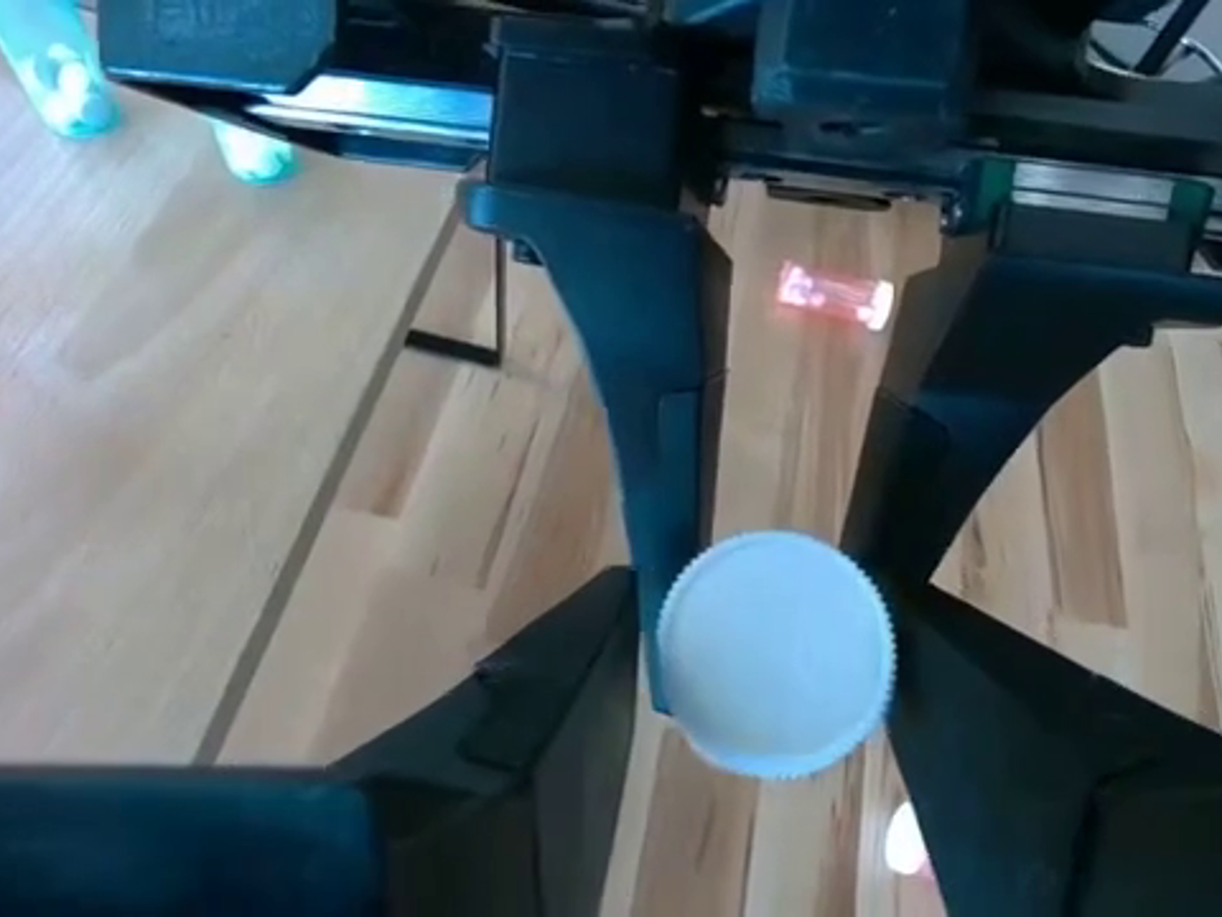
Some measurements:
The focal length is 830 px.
How wide is the white cap at x=772, y=627 from the gripper's point of view? Answer: 2.5 cm
Please report the distance between the lens and the white cap at x=772, y=627. Answer: 9.0 cm
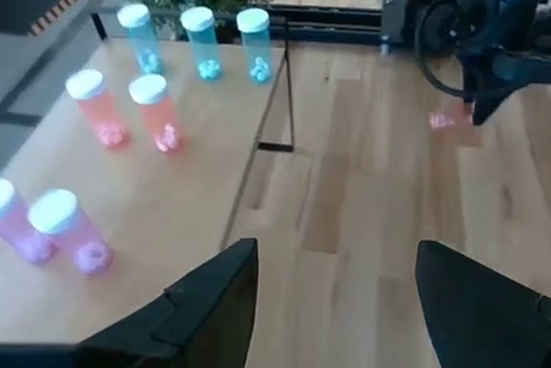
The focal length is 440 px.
Please report the distance between the lens and the pink medicine bottle at x=84, y=83. Answer: 31.6 cm
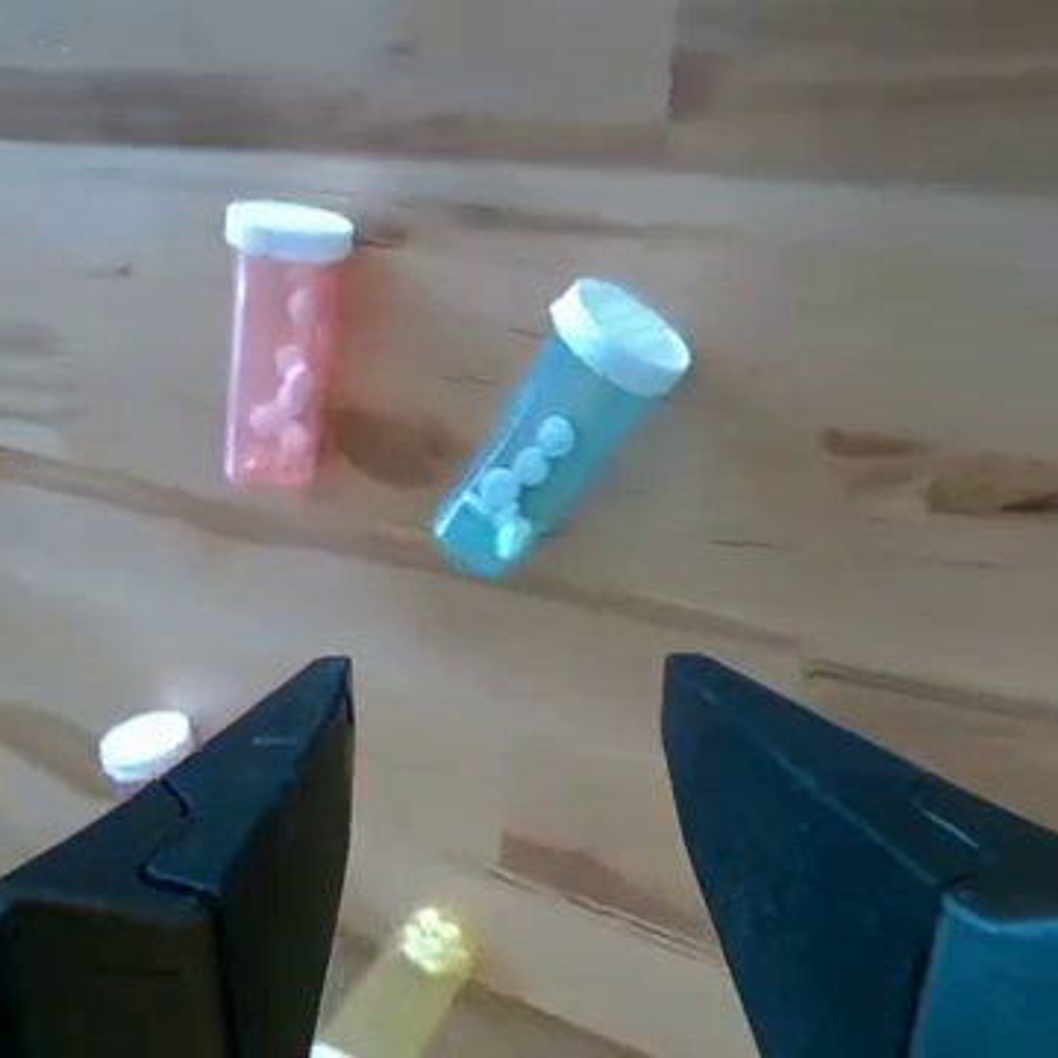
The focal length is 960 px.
Please report the distance between the lens and the pink bottle at x=292, y=239. Answer: 20.3 cm
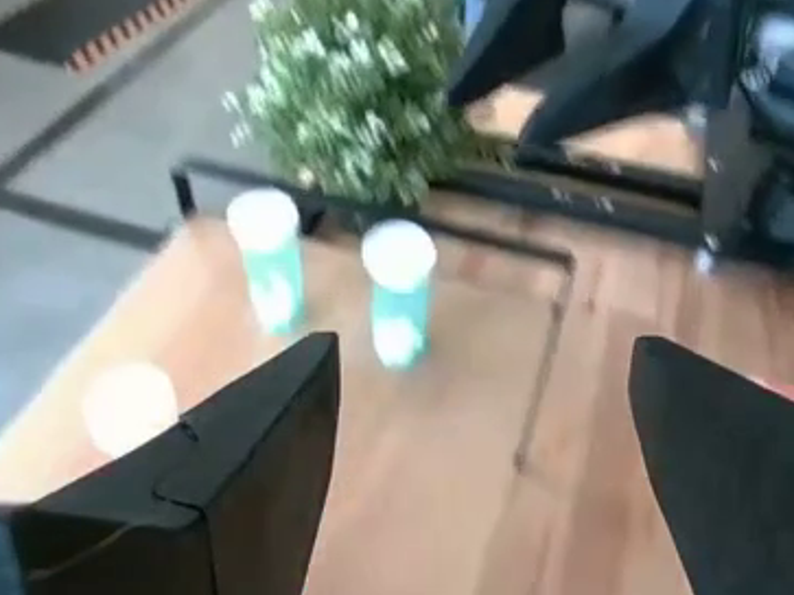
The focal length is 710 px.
Please report the distance between the lens and the white cap at x=263, y=215. Answer: 29.0 cm
